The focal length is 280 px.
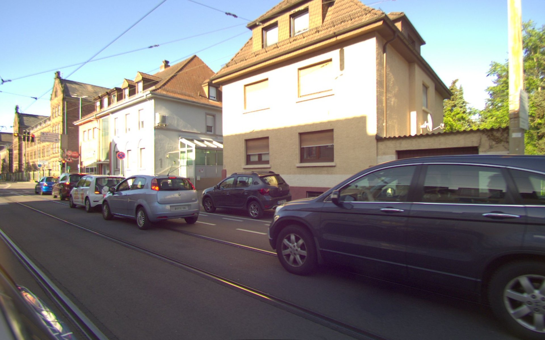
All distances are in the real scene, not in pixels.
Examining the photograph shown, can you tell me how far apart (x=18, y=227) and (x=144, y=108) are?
16.9 meters

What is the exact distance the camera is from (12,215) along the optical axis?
35.0 feet

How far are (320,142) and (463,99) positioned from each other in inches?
2153

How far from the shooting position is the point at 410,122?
45.7 ft

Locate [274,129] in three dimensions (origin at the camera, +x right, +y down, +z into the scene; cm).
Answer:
(28, -192, 1401)

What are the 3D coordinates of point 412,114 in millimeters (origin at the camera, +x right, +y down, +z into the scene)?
(7079, -2594, 13887)

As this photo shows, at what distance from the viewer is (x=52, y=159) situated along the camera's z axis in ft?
208

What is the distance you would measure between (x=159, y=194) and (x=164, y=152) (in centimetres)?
1662

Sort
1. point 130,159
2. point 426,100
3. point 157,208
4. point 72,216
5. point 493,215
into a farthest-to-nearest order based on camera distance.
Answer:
point 130,159 > point 426,100 > point 72,216 > point 157,208 > point 493,215

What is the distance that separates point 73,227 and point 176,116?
17189 millimetres

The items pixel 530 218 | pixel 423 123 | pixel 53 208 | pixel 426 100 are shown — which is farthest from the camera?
pixel 426 100

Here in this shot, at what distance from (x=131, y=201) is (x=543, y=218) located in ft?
26.9

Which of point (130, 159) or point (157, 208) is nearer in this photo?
point (157, 208)

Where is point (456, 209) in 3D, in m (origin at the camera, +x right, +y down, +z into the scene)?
(1.85, 0.39, 2.78)

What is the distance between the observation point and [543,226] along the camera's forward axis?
240cm

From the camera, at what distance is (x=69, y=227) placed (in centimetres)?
796

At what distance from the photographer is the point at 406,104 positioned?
44.8ft

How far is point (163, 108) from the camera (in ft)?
75.4

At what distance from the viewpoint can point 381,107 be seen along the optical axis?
11.1 m

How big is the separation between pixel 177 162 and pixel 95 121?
13.8 meters

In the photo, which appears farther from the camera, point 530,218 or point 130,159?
point 130,159

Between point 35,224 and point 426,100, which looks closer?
point 35,224

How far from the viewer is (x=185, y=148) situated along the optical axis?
2313 centimetres
